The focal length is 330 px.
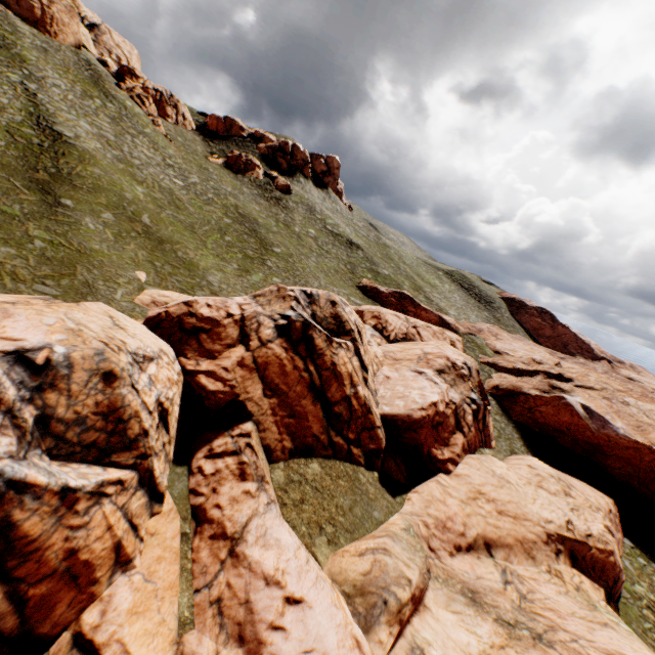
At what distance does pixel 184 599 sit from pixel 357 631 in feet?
21.7

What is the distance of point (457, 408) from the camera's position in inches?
1045

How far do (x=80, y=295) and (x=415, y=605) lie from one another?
2478cm

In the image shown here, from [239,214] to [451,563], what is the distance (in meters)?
42.7

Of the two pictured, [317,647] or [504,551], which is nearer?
[317,647]

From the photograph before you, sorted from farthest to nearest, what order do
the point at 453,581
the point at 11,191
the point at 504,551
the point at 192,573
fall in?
the point at 11,191, the point at 504,551, the point at 453,581, the point at 192,573

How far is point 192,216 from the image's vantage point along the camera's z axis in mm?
36656

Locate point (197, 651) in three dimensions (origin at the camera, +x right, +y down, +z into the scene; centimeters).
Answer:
(-445, 1105, 1117)

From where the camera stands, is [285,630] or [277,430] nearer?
[285,630]

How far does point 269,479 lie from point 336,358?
8.56 m

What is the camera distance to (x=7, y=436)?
934 centimetres

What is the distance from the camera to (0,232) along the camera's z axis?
66.9 feet

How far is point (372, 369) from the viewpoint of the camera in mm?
28156

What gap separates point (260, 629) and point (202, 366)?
1164 centimetres

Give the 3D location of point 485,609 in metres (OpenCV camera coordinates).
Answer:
(7.85, 14.00, 16.27)

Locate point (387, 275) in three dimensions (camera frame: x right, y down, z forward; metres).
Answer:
(10.36, -8.95, 56.69)

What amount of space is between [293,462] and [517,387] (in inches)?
1291

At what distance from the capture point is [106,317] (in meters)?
14.6

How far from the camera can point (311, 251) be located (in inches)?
1905

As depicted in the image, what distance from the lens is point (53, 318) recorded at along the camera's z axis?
12555mm

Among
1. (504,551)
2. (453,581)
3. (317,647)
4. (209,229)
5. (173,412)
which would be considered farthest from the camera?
(209,229)

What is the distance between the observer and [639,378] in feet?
243

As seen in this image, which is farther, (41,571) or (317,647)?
(317,647)
